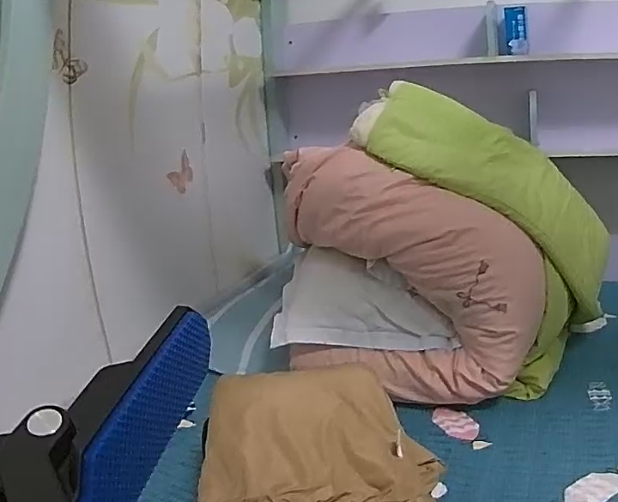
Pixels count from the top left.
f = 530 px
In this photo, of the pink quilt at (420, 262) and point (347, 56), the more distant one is point (347, 56).
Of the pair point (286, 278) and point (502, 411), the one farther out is point (286, 278).
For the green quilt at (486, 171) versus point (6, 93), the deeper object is the green quilt at (486, 171).
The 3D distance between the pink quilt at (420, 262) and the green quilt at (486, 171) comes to 22.6 cm.
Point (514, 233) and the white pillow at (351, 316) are 33.7 cm apart.
